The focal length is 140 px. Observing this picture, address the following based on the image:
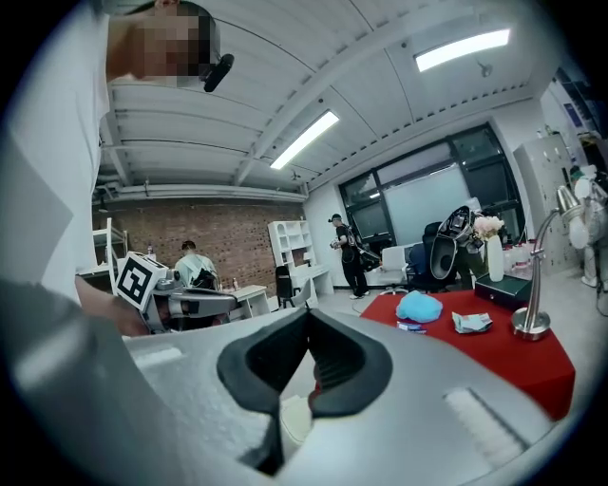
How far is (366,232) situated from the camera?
3239mm

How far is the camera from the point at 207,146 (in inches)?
62.01

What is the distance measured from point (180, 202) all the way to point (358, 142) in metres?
3.38

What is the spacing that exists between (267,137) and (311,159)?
1235mm

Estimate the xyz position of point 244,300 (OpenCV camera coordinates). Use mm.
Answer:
(-988, 969, 2092)

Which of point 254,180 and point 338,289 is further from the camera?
point 338,289

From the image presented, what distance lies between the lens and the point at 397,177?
2.55 metres

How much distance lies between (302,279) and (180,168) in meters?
2.92

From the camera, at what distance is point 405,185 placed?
246.8 cm

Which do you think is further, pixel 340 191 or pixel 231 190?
pixel 340 191

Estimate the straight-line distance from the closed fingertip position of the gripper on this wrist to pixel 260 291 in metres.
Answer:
2.31

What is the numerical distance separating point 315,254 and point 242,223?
2.01 metres

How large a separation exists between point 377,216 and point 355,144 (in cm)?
157.8

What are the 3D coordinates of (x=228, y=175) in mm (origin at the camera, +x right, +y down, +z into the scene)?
(-1495, -1245, 2421)

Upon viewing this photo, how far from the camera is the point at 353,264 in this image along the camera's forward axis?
2644mm

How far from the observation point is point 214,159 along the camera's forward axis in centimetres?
190.7

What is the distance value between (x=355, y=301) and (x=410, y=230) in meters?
1.78

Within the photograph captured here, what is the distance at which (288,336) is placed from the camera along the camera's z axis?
0.280 feet

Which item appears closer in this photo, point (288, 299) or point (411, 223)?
point (288, 299)

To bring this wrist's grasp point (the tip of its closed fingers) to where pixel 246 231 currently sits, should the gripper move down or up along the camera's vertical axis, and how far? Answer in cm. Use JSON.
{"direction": "up", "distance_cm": 23.0}

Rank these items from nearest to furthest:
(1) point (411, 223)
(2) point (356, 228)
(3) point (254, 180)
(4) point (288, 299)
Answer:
(4) point (288, 299), (1) point (411, 223), (3) point (254, 180), (2) point (356, 228)

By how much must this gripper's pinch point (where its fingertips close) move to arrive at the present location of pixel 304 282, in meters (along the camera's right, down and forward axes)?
(-0.031, 0.760, 2.567)

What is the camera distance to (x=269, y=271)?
2.94 metres

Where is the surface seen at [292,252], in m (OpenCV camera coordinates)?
(-0.341, 0.312, 3.391)

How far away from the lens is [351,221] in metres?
3.38

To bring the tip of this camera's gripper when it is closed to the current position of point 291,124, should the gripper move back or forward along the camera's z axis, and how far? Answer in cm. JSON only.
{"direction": "forward", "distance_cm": 155.2}

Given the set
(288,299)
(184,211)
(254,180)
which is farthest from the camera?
(254,180)
